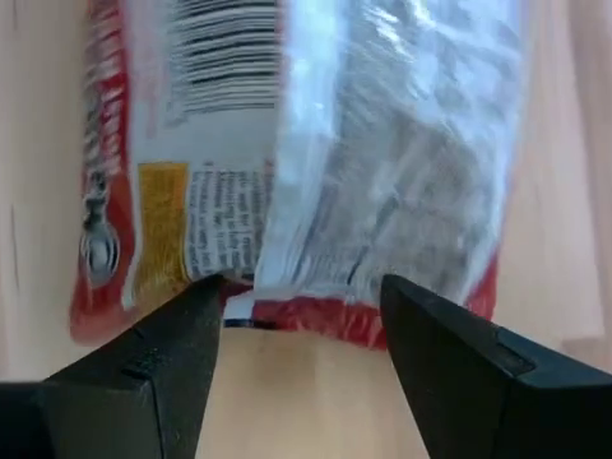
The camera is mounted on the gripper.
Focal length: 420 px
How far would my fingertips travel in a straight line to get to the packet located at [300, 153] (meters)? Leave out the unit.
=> 0.04
